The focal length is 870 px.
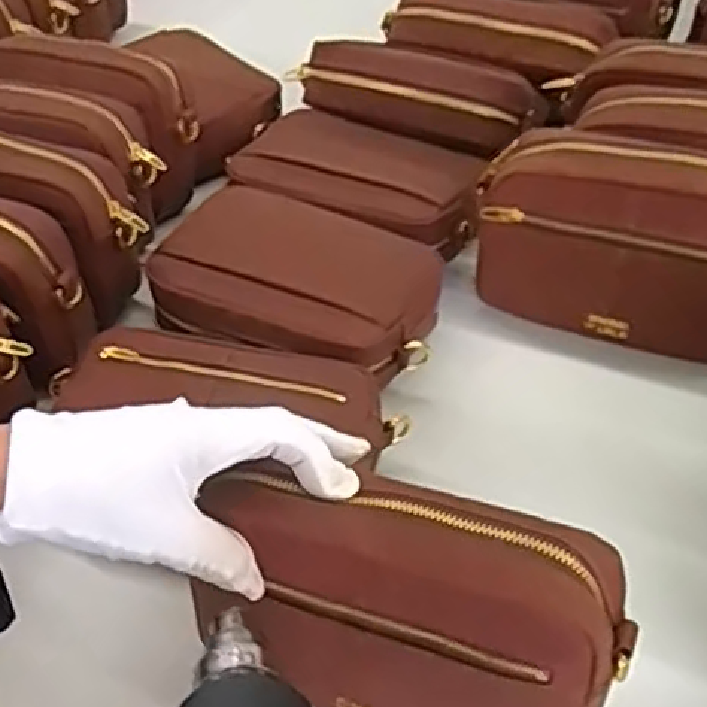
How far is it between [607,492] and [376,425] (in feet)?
0.471

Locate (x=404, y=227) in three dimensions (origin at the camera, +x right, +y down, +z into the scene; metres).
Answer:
(0.034, -0.087, 0.632)

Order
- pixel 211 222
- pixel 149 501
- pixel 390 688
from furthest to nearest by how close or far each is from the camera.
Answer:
pixel 211 222, pixel 390 688, pixel 149 501

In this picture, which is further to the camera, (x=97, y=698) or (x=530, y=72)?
(x=530, y=72)

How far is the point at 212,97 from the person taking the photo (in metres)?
0.748

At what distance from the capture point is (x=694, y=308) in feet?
1.884

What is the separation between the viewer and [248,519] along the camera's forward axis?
1.217ft

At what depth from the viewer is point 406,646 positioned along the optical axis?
1.200 feet

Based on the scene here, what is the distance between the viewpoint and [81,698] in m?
0.439

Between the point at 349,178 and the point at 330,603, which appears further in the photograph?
the point at 349,178

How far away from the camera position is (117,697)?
17.23 inches

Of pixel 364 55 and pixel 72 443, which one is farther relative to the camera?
pixel 364 55

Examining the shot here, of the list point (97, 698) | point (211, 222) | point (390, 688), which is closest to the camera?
point (390, 688)

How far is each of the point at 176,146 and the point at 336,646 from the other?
43.7 centimetres

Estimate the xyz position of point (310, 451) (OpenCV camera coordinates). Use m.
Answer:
(-0.019, 0.042, 0.368)

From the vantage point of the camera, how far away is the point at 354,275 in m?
0.588

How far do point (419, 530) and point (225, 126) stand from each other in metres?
0.494

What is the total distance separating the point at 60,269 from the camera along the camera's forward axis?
21.34 inches

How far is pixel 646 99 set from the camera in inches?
24.71

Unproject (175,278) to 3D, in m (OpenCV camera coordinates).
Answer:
(-0.122, -0.051, 0.589)

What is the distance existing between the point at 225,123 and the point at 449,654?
528 millimetres

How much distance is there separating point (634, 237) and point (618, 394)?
10.1 centimetres

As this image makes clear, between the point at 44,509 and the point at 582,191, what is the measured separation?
0.386 m
